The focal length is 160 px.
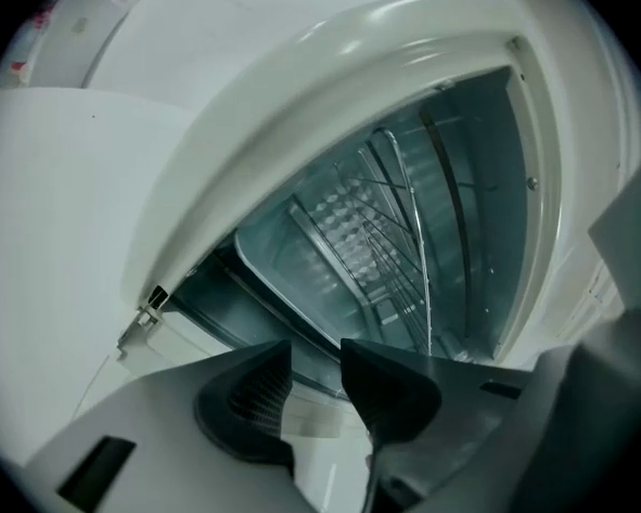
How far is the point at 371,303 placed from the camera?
0.378 metres

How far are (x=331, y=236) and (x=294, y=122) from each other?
0.932 feet

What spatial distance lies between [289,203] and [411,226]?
0.699 ft

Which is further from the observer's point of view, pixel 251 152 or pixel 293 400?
pixel 293 400

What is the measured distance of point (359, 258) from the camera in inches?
13.39

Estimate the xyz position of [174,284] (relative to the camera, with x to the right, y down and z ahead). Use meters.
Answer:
(-0.069, 0.013, 0.061)

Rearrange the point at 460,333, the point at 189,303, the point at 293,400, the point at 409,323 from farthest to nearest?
1. the point at 409,323
2. the point at 460,333
3. the point at 293,400
4. the point at 189,303

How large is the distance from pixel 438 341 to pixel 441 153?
0.278m

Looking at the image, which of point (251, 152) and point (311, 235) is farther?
point (311, 235)

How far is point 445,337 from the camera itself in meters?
0.219

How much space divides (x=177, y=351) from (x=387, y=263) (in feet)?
1.195

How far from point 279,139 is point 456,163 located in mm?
123

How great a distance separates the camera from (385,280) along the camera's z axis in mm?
369

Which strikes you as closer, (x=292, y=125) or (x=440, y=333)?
(x=292, y=125)

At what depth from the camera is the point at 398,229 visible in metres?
0.304

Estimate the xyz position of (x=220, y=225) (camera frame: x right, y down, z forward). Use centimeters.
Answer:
(-3.2, -1.0, 4.7)

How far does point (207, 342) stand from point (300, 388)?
0.332 ft

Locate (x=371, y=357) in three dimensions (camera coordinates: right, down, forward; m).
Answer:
(0.023, 0.046, 0.065)

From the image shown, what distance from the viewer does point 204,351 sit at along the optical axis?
0.084 m

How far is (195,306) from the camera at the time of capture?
9.7 centimetres

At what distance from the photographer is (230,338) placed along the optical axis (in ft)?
0.359

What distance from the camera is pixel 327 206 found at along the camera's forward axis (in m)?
0.285

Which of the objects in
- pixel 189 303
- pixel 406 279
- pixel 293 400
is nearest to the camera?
pixel 189 303
